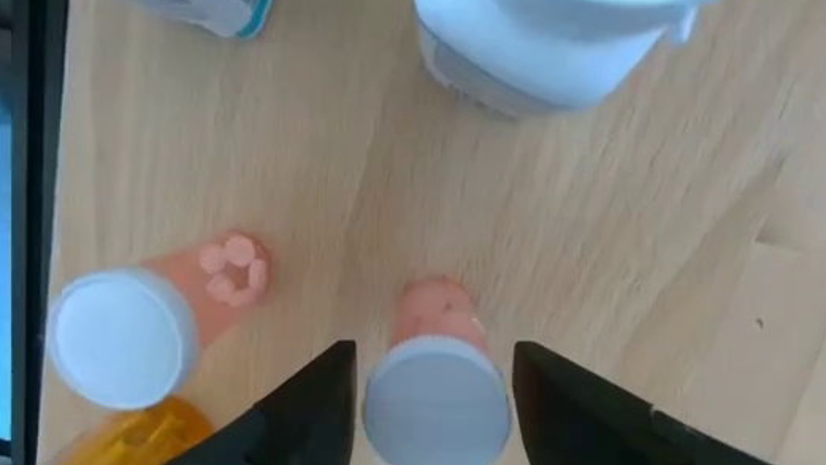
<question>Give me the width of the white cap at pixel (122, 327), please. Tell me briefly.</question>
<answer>The width across the white cap at pixel (122, 327) works out to 0.027 m.</answer>
